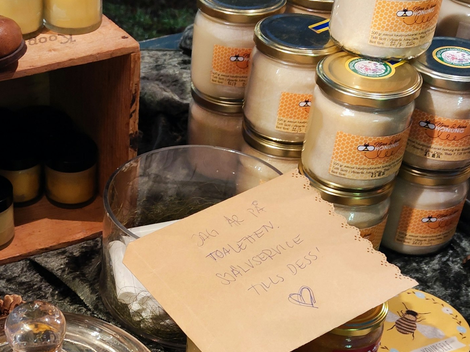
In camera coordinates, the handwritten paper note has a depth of 0.757 m.
